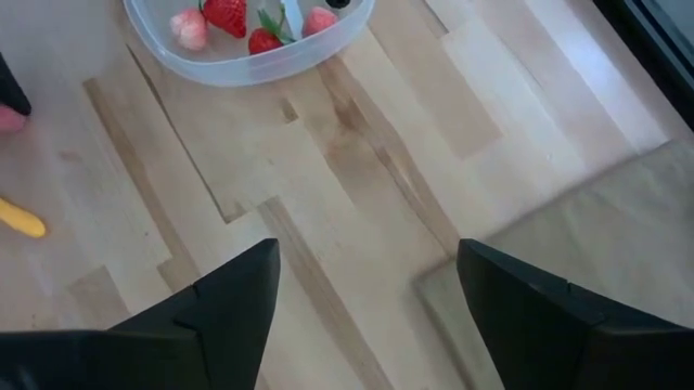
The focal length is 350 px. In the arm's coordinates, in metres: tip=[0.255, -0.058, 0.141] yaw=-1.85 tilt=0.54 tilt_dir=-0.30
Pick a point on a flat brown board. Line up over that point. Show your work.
Flat brown board: at (587, 217)
Where the gripper would land: (357, 258)
Error right in the picture ≈ 0.176 m
Error up in the picture ≈ 0.031 m
Picture right, in the arm's axes = (cos(yaw), sin(yaw)) = (cos(-1.85), sin(-1.85)) = (-0.276, -0.961)
Picture up, in the arm's axes = (-sin(yaw), cos(yaw)) = (0.961, -0.276)
Move = error right × picture right + error up × picture up = 0.176 × (-0.276, -0.961) + 0.031 × (0.961, -0.276) = (-0.019, -0.178) m
Goal = tip + move = (0.255, -0.058) + (-0.019, -0.178) = (0.236, -0.236) m
Length of the move = √((-0.019)² + (-0.178)²) = 0.179 m
Already lined up (within 0.02 m)? 0.179 ≥ 0.02, so no
